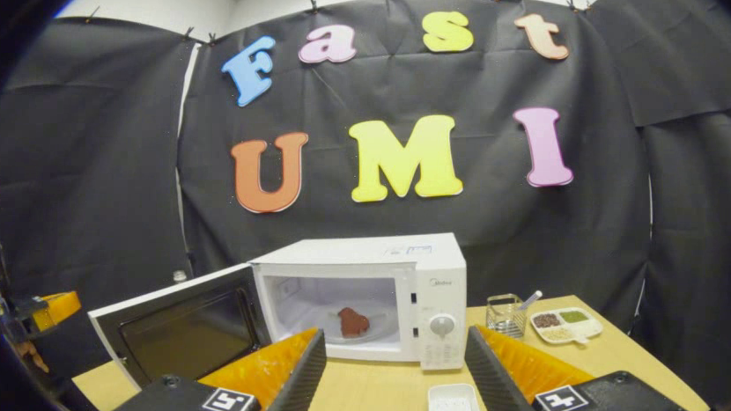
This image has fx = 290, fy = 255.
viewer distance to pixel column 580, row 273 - 737 millimetres
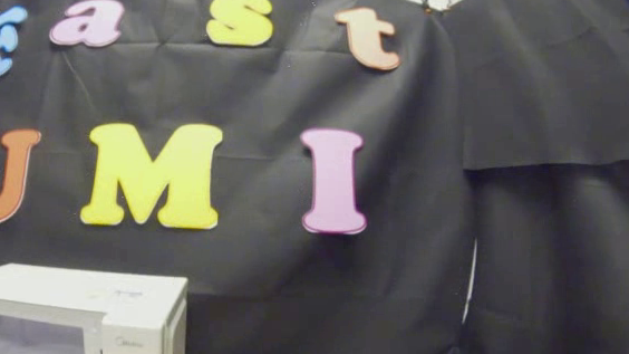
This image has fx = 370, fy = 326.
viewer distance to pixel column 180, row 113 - 915 millimetres
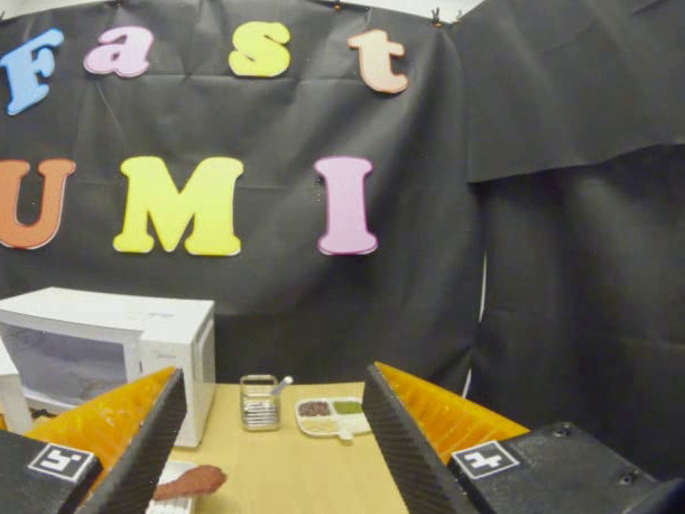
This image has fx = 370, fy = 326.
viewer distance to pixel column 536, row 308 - 842 millimetres
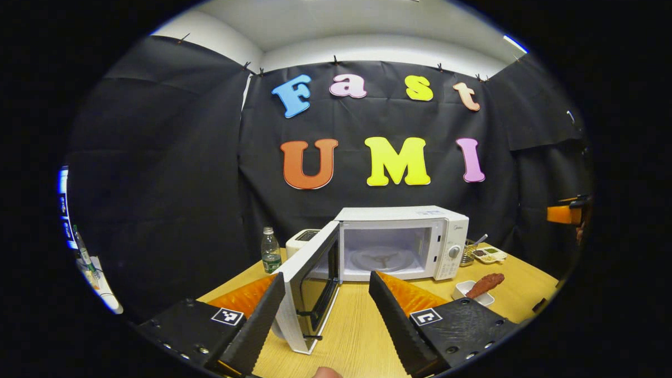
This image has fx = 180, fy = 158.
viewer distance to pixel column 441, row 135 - 807 millimetres
